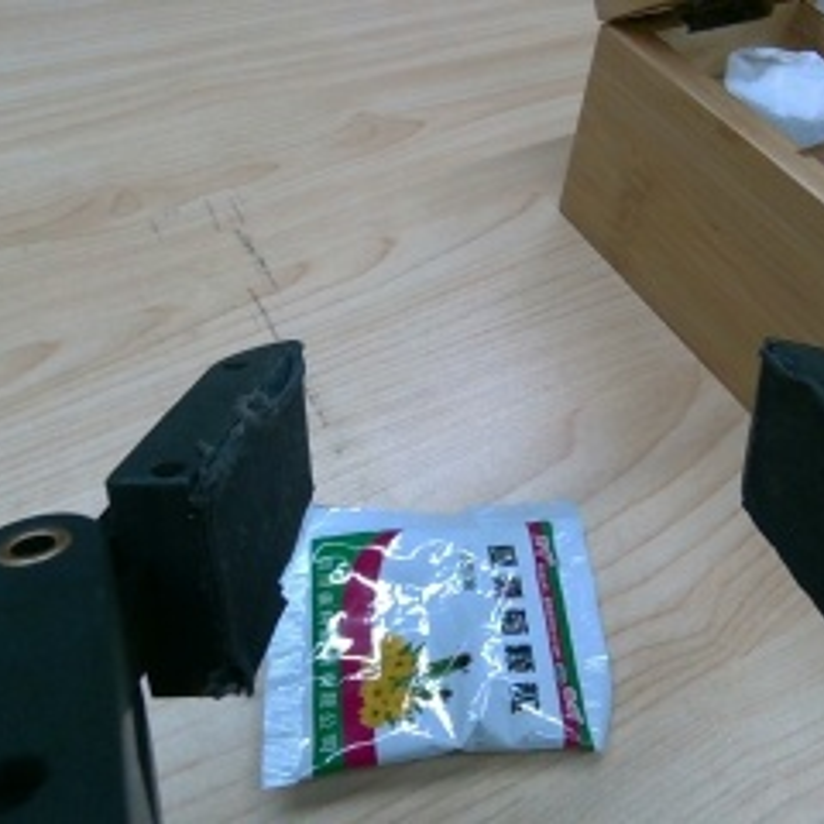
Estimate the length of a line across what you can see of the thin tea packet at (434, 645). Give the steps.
Physical size ≈ 5.9 cm
Edge pixels: (432, 518), (436, 755)
Apparent size = √((436 − 432)² + (755 − 518)²) = 237 px
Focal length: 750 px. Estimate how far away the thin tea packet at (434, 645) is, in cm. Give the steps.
Depth = focal length × physical size / apparent size = 750 × 5.9 / 237 = 18.7 cm
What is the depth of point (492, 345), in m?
0.25
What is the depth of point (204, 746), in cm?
16.7
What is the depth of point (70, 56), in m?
0.32
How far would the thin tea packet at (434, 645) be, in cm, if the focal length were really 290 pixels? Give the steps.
Depth = focal length × physical size / apparent size = 290 × 5.9 / 237 = 7.2 cm
